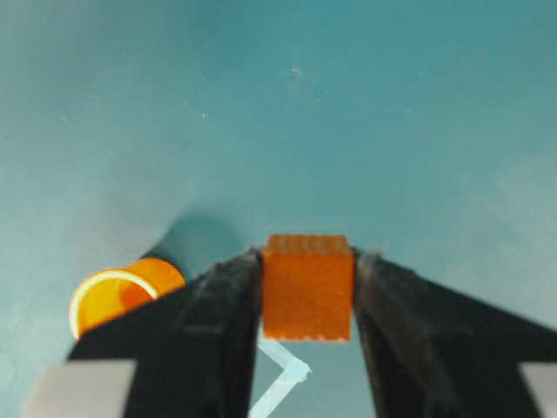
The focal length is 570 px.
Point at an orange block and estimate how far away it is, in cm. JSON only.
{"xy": [309, 297], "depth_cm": 13.4}
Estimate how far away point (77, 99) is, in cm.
31.3
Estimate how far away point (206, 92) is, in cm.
30.1
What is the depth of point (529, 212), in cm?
29.1
